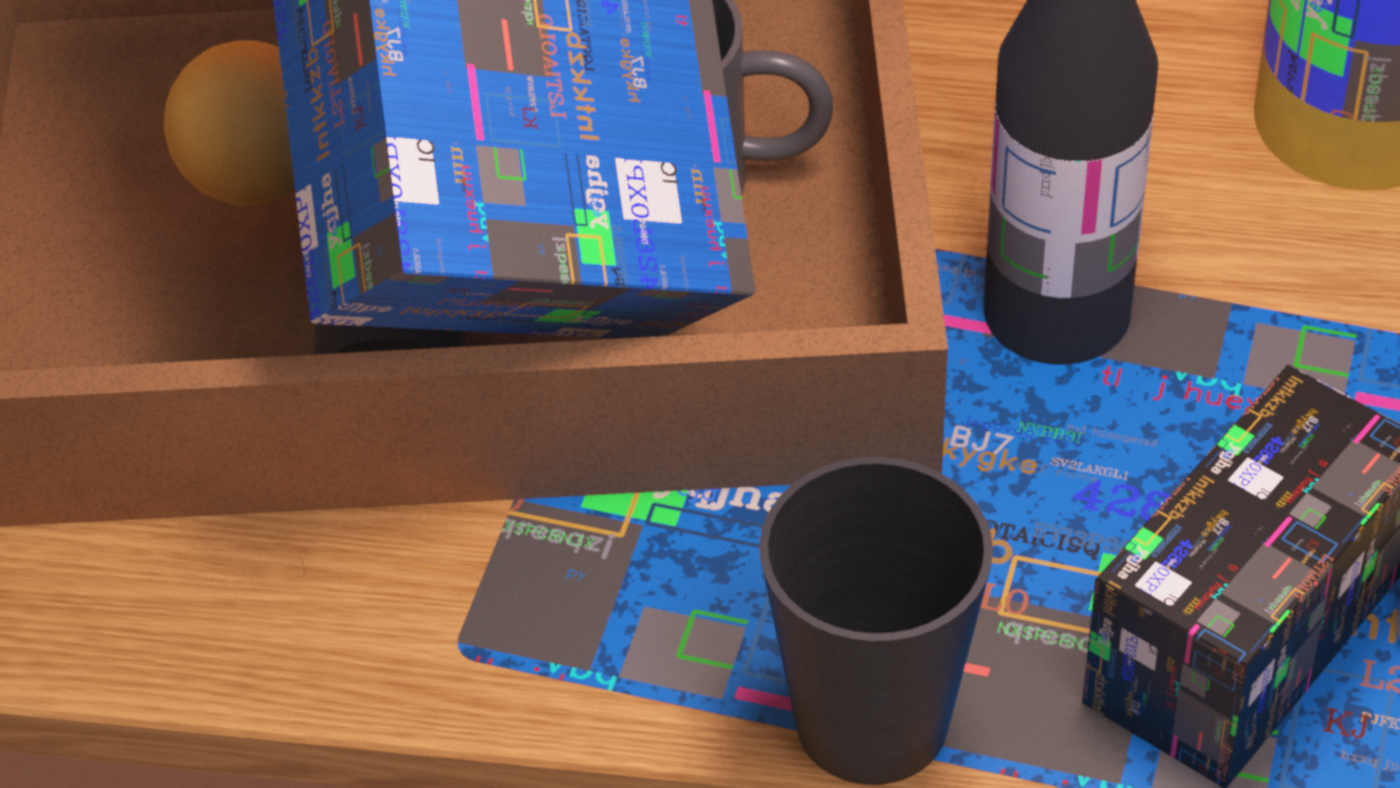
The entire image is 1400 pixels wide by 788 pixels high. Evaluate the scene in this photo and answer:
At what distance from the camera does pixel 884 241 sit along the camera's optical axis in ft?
4.287

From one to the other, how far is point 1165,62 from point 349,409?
416 millimetres

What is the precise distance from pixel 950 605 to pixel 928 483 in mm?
51

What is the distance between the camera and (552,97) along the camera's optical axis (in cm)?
116.8

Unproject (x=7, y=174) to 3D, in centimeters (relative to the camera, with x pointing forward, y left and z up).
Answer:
(137.0, 29.5, 9.4)

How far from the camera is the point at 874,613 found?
117.3 cm

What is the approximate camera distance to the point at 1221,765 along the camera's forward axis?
1.144m

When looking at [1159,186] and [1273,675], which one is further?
[1159,186]

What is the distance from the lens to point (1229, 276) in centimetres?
131.7

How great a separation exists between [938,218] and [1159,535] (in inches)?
9.89

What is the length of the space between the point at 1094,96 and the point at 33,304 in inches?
17.62

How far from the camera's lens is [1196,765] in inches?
45.46

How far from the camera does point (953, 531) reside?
1.125m

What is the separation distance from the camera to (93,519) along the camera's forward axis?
1247 millimetres

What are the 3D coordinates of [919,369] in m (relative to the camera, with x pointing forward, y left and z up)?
(1.203, -0.082, 0.009)

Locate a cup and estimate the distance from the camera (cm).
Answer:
[874,579], 116.1 cm

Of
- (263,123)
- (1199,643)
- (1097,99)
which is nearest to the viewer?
(1199,643)

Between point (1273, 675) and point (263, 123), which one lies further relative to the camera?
point (263, 123)
